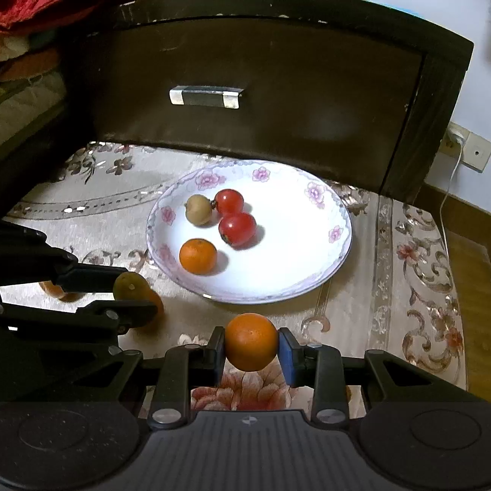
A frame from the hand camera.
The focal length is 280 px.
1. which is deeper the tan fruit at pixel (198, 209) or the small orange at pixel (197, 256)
The tan fruit.
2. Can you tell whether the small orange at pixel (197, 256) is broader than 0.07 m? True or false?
False.
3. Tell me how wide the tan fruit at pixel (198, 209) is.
0.026 m.
